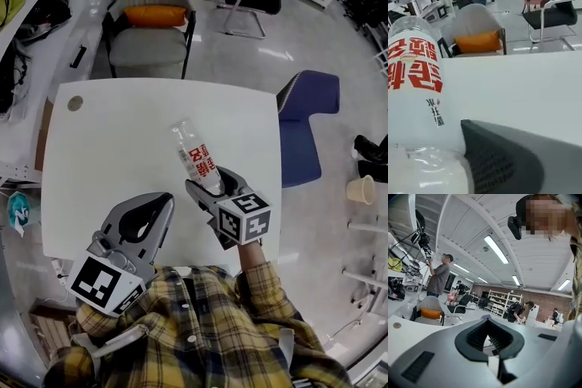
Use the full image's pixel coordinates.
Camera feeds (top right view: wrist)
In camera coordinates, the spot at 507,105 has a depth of 296 millimeters.
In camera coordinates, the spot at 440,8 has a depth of 1505 millimeters.
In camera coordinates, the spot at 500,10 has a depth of 3505 millimeters.
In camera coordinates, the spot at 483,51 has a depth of 1112 millimeters.
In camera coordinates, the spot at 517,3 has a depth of 3660 millimeters.
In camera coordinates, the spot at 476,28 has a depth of 1065 millimeters.
